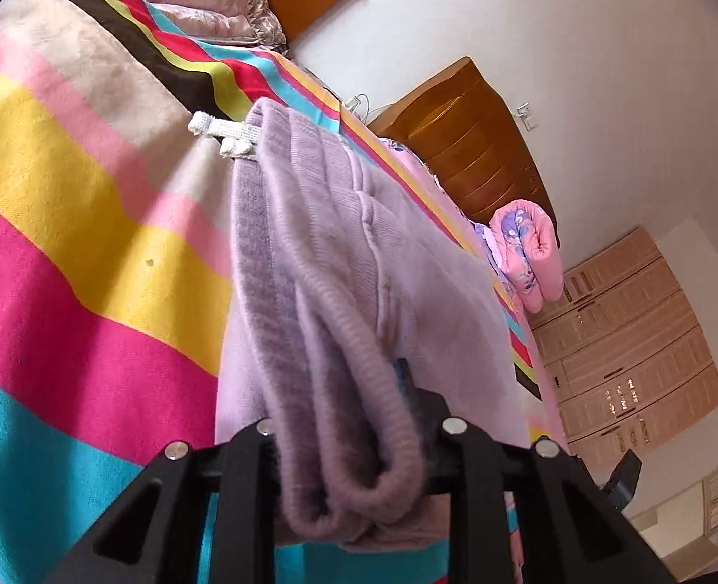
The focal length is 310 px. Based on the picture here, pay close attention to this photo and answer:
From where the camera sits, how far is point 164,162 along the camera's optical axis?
0.121m

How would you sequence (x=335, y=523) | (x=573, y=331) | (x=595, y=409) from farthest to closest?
(x=573, y=331) > (x=595, y=409) > (x=335, y=523)

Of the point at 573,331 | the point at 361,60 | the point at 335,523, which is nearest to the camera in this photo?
the point at 335,523

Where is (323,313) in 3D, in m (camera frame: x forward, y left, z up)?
(0.097, 0.011, -0.007)

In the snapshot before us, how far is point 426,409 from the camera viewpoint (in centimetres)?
8.6

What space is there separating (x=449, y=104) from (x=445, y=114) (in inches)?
2.45

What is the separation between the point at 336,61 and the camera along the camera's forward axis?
1.188m

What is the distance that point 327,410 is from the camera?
83 mm

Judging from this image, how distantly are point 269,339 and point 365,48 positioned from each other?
1.577 m

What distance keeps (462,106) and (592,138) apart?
1134mm

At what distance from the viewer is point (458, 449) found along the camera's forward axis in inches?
2.73

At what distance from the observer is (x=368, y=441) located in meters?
0.081

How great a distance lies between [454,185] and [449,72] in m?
0.646

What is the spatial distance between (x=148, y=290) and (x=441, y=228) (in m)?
0.482

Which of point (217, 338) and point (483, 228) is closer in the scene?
point (217, 338)

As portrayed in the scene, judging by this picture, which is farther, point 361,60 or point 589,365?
point 589,365

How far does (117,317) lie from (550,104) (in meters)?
2.089

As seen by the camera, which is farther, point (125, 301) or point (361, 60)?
point (361, 60)

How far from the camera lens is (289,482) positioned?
0.222 ft

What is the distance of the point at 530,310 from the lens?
6.118ft

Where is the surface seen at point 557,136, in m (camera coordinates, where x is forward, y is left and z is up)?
(1.511, -1.278, 1.003)

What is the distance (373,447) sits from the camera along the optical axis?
8.0cm

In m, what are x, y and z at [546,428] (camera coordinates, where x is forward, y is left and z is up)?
(0.559, -0.424, -0.310)
